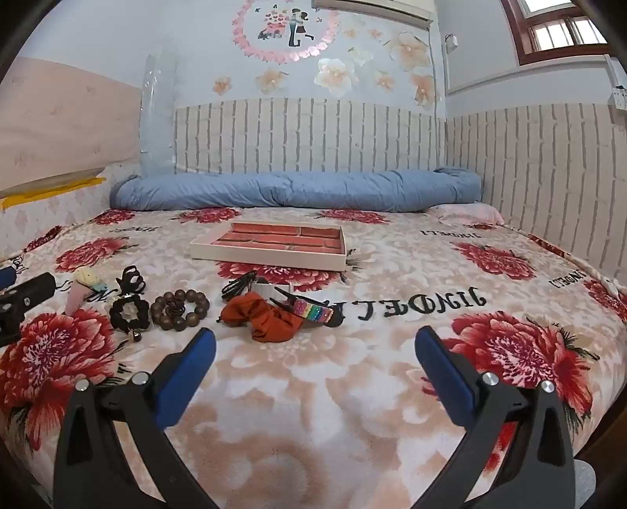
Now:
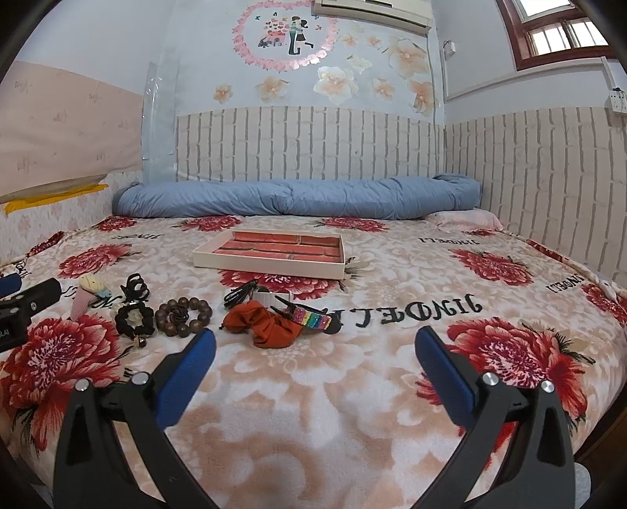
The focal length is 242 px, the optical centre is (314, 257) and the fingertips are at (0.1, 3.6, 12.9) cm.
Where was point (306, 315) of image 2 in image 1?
[307, 308]
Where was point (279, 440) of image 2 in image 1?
[280, 440]
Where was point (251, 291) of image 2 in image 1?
[250, 283]
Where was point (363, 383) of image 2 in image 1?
[367, 379]
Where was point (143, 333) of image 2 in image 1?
[138, 326]
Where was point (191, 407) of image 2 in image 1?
[189, 405]
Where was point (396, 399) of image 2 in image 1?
[401, 395]
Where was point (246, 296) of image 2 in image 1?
[244, 288]
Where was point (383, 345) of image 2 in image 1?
[386, 339]
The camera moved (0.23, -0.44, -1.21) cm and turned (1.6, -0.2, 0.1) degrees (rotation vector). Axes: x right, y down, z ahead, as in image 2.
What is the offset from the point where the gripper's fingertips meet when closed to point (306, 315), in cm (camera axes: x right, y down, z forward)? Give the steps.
In image 1: (307, 308)
Lens distortion: small
With the camera's turn undone = (307, 308) rotated by (-1.6, 0.2, -0.1) degrees = (308, 315)
Shift in x = 308 - 306 = 2 px, too small to triangulate
Estimated depth ~ 27.7 cm
Right of the camera ~ -0.9 cm
Down from the camera ~ 6.9 cm
Offset = (right, down, depth) - fingertips = (-0.9, 6.9, 27.7) - (0.1, 3.6, 12.9) = (-1.0, 3.3, 14.8) cm
Between the fingers? no
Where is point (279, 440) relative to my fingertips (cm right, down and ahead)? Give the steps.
In image 1: (280, 440)
Lens distortion: too large to triangulate
Estimated depth ~ 14.8 cm
Right of the camera ~ -2.7 cm
Down from the camera ~ 14.4 cm
Offset = (right, down, depth) - fingertips = (-2.7, 14.4, 14.8) - (0.1, 3.6, 12.9) = (-2.8, 10.8, 1.9) cm
Between the fingers? no
